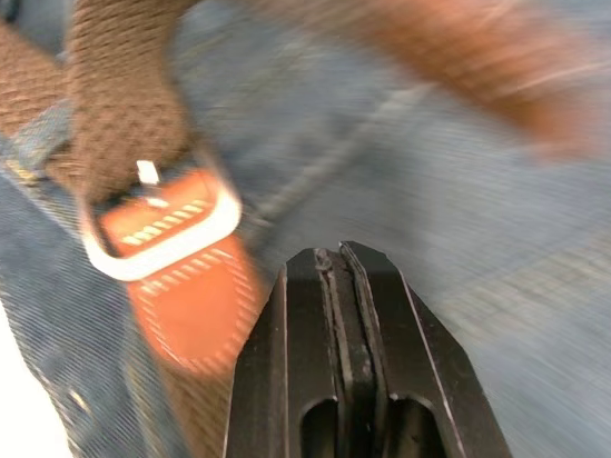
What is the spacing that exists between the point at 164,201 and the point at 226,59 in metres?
0.06

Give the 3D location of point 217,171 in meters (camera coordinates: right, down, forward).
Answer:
(-0.026, -0.017, 0.128)

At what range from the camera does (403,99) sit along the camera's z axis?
131mm

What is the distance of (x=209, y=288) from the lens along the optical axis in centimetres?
10.9

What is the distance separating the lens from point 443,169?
12.3 cm

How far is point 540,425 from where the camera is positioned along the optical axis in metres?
0.10

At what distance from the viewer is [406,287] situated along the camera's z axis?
0.07 m

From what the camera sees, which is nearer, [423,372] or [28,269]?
[423,372]

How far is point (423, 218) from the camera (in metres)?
0.12

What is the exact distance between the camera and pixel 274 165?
0.441 ft

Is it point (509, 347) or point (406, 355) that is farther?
point (509, 347)

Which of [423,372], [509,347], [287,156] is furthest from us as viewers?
[287,156]

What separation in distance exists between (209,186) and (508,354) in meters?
0.09

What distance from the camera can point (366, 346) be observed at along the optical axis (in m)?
0.07

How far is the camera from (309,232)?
0.13 meters

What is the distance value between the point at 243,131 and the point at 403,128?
0.05m

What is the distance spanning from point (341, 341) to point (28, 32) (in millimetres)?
186

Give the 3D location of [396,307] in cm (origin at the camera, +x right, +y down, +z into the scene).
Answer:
(1.4, 1.2, 7.0)

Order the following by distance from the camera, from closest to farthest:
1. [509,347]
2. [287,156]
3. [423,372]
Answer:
[423,372]
[509,347]
[287,156]

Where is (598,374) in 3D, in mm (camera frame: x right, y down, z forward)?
(70, 35, 104)

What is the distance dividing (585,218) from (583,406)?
46 mm

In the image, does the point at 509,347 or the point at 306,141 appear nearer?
the point at 509,347

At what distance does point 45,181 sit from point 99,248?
0.04m
